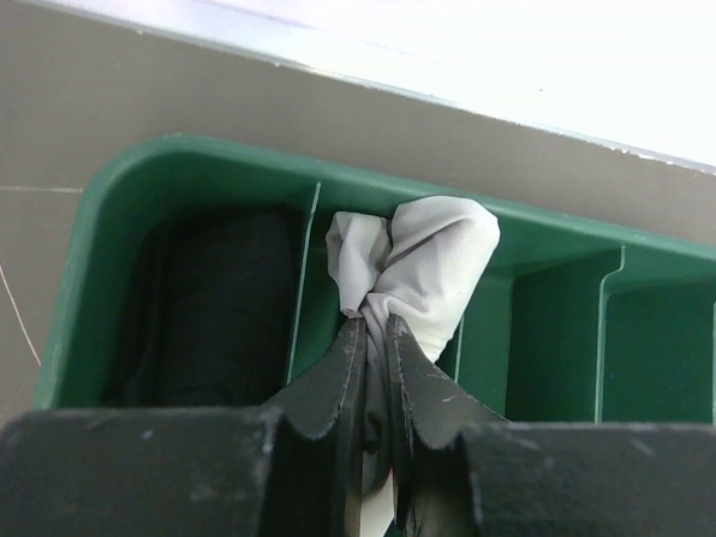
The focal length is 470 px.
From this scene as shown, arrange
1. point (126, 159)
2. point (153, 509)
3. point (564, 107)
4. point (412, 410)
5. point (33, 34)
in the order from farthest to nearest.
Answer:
point (564, 107) > point (33, 34) > point (126, 159) > point (412, 410) > point (153, 509)

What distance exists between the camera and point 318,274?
221mm

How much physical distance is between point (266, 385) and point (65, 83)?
171 mm

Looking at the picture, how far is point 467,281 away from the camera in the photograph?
144mm

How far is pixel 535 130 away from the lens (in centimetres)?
26.7

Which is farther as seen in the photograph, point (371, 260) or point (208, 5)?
point (208, 5)

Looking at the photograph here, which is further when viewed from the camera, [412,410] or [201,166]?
[201,166]

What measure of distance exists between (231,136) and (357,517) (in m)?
0.185

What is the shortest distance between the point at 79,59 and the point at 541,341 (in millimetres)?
251

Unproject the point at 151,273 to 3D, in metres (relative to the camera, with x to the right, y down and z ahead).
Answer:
(-0.072, 0.002, 0.165)

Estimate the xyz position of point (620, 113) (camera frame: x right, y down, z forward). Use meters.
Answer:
(0.168, -0.099, 0.293)

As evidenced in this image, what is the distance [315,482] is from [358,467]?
49 millimetres

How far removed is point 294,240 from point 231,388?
0.181 ft

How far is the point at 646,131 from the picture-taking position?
29.3 centimetres

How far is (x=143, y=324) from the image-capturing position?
0.523ft

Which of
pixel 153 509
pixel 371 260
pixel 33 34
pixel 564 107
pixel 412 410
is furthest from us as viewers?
pixel 564 107

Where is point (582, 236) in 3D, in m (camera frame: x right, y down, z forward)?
(0.084, -0.012, 0.173)

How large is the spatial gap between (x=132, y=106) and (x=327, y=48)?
0.335 feet

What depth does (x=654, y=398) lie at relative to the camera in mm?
219

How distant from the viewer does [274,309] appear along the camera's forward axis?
0.162 m

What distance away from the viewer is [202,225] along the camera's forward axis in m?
0.170

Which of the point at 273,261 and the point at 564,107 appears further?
the point at 564,107

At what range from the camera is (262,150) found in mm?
142
